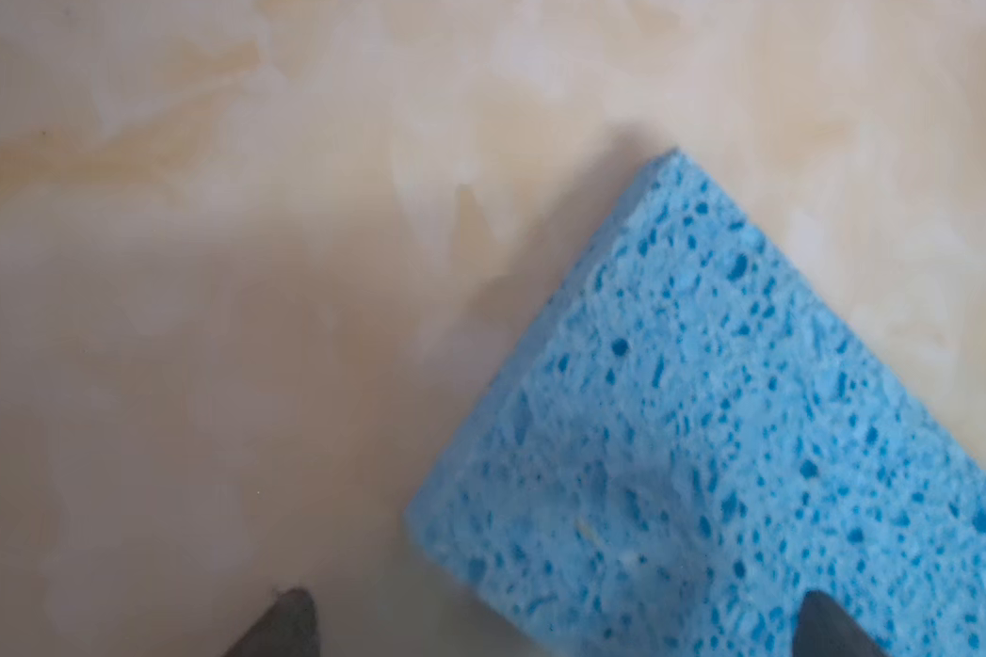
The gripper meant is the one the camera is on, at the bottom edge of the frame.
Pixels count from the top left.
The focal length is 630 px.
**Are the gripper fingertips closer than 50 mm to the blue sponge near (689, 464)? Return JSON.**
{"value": true}

